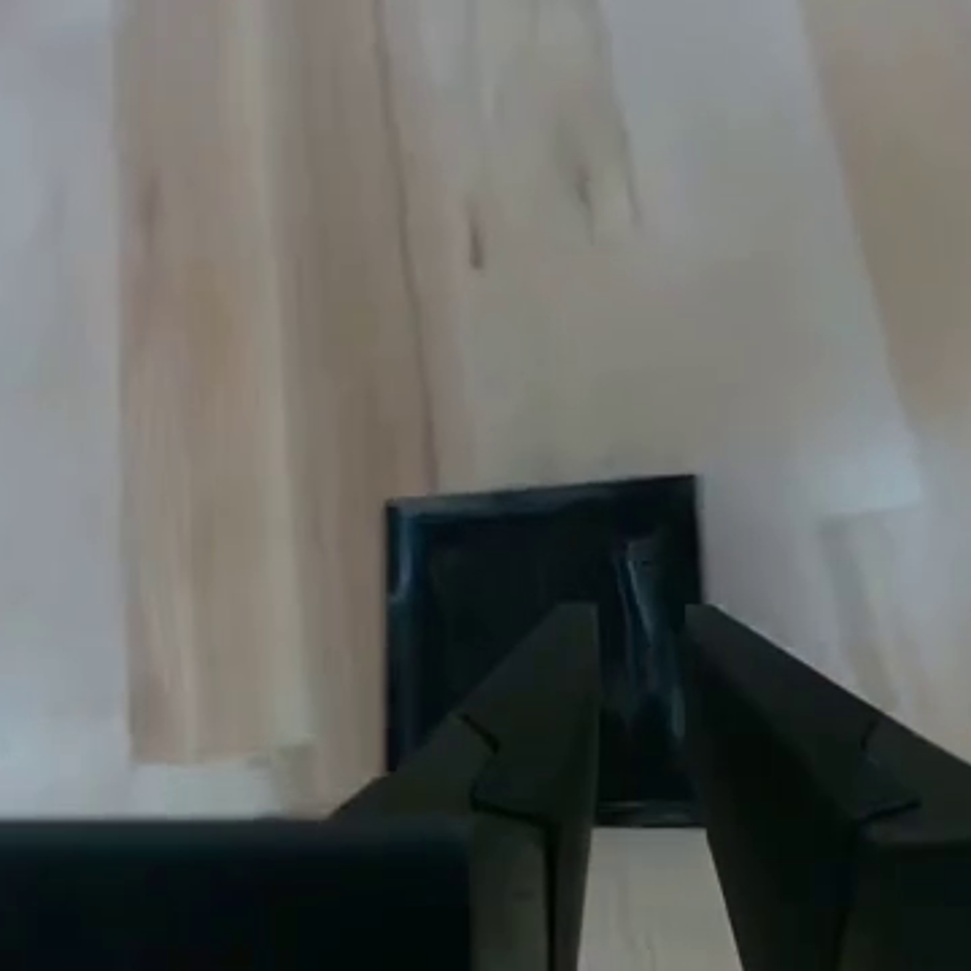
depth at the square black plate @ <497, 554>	174mm
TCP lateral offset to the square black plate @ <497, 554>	left by 24mm
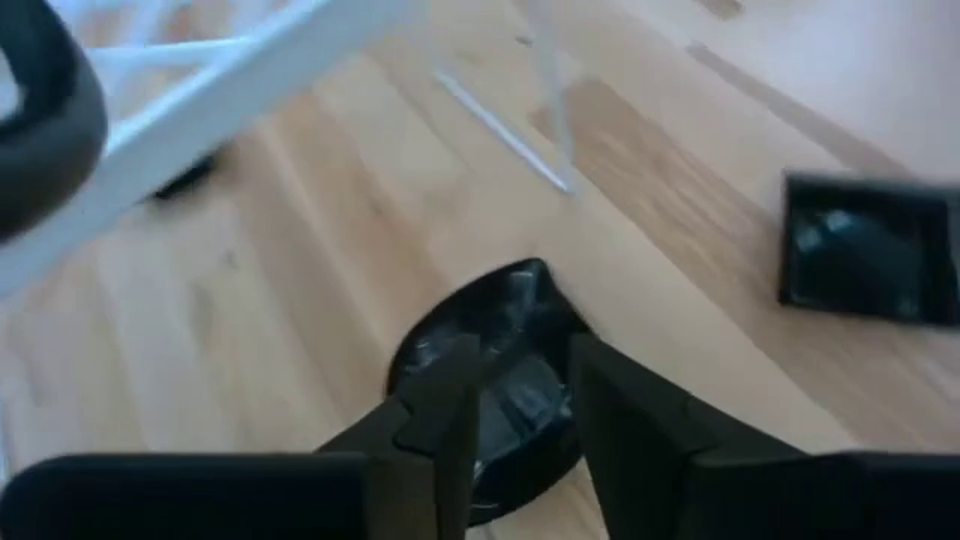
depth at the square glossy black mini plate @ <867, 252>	196mm
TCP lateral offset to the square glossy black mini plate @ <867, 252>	right by 146mm
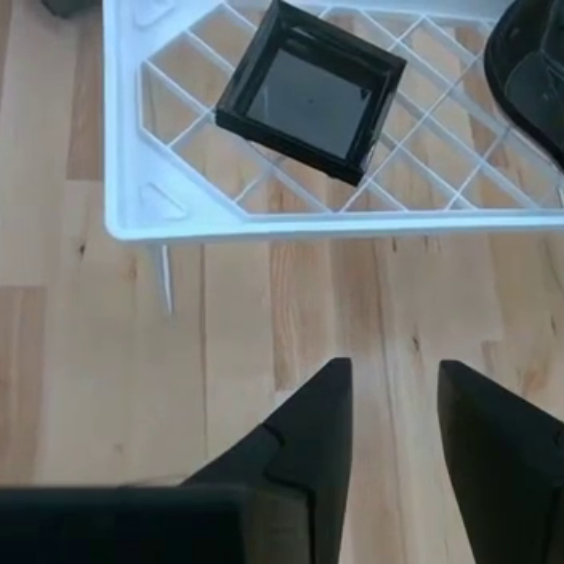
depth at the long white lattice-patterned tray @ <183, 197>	207mm
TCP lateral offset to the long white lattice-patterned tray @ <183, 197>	left by 78mm
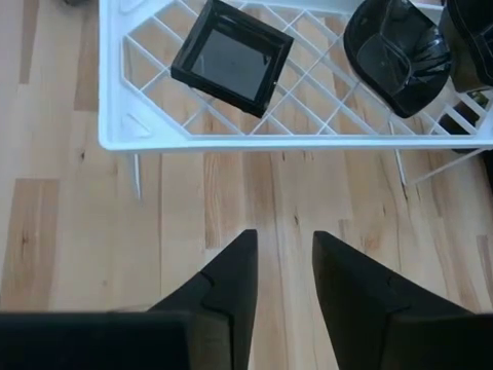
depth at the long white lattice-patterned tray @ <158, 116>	208mm
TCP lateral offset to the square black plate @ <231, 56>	left by 28mm
